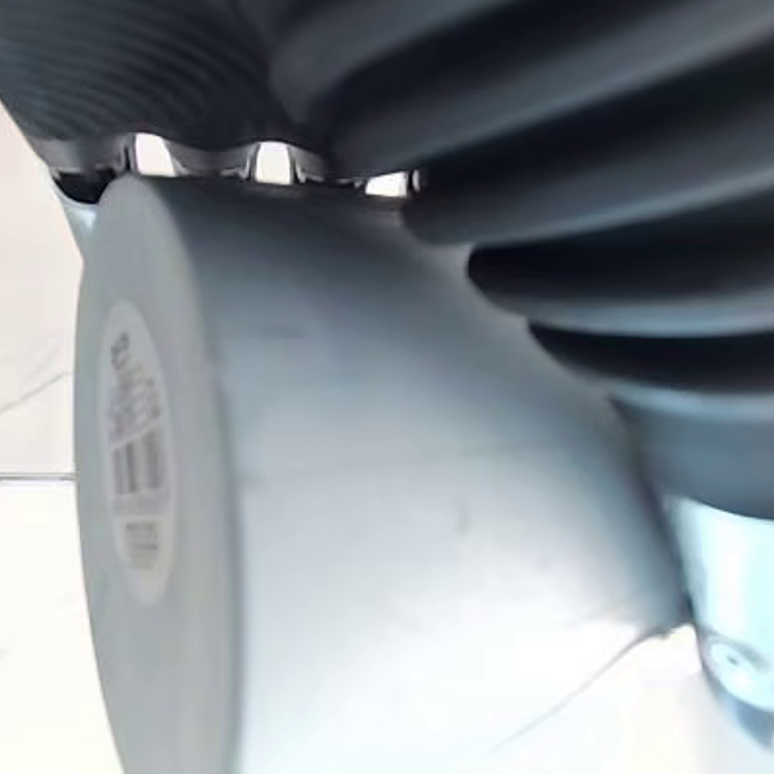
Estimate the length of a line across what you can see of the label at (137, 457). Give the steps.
True span: about 4.3 cm
Edges: (126, 301), (149, 604)
Apparent span = sqrt((149 - 126)^2 + (604 - 301)^2) = 304 px
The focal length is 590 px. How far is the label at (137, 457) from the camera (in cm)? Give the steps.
Depth = focal length * true span / apparent span = 590 * 4.3 / 304 = 8.3 cm
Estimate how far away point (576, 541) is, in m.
0.070
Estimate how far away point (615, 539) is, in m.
0.071
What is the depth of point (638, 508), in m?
0.073
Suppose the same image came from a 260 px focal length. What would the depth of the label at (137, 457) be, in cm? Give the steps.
Depth = focal length * true span / apparent span = 260 * 4.3 / 304 = 3.7 cm
